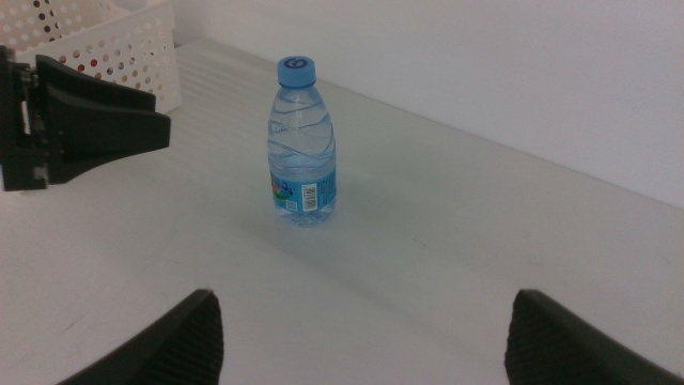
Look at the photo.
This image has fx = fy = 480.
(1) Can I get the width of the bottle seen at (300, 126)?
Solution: About 5.7cm
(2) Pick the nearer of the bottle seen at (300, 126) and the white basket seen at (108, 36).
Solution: The bottle
